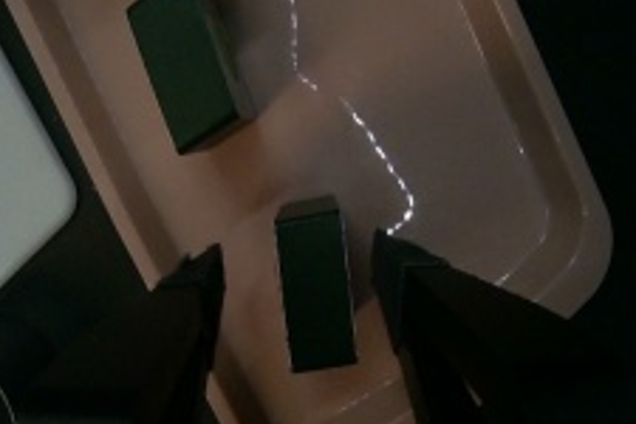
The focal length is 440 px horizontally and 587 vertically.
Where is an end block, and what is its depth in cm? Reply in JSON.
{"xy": [315, 315], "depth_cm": 12.9}
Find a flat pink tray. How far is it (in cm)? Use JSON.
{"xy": [479, 74], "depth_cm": 15.9}
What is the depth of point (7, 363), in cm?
15.3
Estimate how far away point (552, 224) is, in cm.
16.0
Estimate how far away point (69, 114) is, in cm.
16.2
